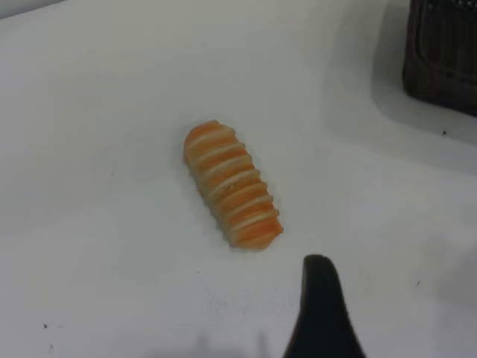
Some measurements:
**Question:** How wide is the bread, for grasping purposes?
**Answer:** 6.5 cm.

**Question:** Actual length of the bread, please.
**Answer:** 14.8 cm.

**Question:** I'm wondering how far the basket at (443, 56) is from the bread at (232, 185).
**Answer:** 30.9 cm.

**Question:** The bread — depth?
**Answer:** 45.9 cm.

